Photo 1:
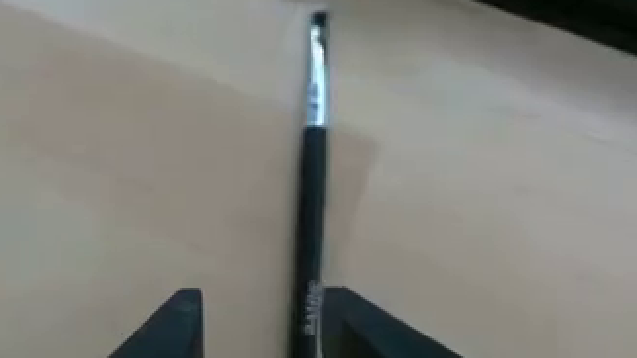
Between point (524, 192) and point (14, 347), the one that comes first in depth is point (14, 347).
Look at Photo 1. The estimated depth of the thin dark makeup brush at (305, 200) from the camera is 15.3 cm.
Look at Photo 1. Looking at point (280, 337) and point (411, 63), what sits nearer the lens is point (280, 337).
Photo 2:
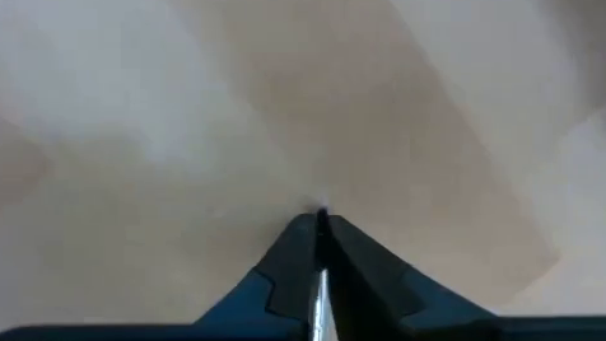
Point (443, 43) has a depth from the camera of 10.2 cm.
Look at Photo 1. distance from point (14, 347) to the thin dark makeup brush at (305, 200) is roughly 7.4 cm
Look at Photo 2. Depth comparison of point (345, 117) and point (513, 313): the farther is point (513, 313).
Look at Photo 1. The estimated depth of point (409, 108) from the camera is 17.1 cm.
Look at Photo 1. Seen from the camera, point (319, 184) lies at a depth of 15.5 cm.
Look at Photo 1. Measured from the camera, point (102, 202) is 14.4 cm away.
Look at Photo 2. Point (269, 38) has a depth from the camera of 9.5 cm.
